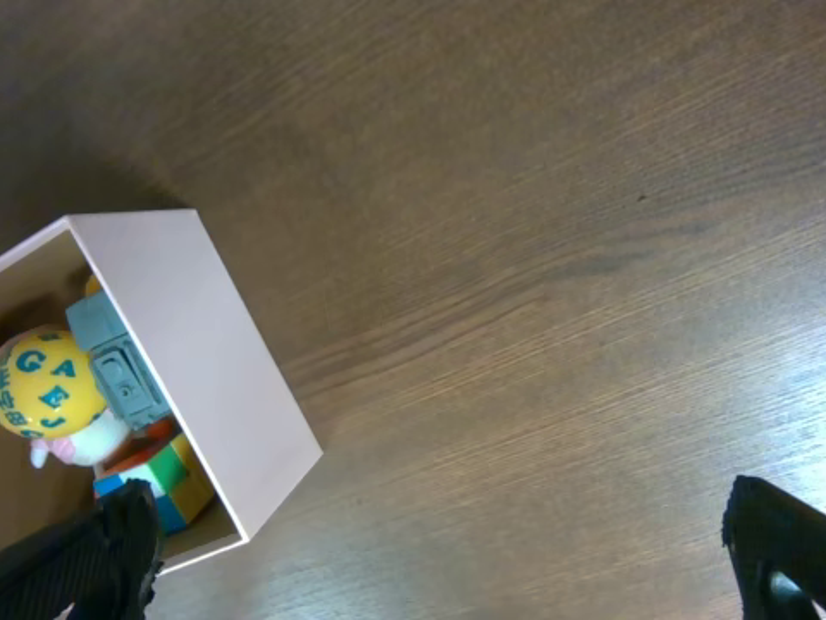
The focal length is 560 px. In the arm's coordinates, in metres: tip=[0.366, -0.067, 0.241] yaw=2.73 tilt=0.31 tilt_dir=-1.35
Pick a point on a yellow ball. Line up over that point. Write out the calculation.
Yellow ball: at (45, 398)
Spot straight below the gripper: (508, 293)
Error right in the image: about -0.258 m
Error up in the image: about -0.058 m
Image right, in the arm's axes = (cos(yaw), sin(yaw)) = (cos(2.73), sin(2.73)) = (-0.916, 0.400)
Image up, in the arm's axes = (-sin(yaw), cos(yaw)) = (-0.400, -0.916)
Move = error right * image right + error up * image up = -0.258 * (-0.916, 0.400) + (-0.058) * (-0.400, -0.916) = (0.260, -0.050) m
Goal = tip + move = (0.366, -0.067) + (0.260, -0.050) = (0.626, -0.117) m
Length of the move = sqrt(0.260^2 + (-0.050)^2) = 0.265 m
Lined up before moving (within 0.02 m)? 0.265 >= 0.02, so no
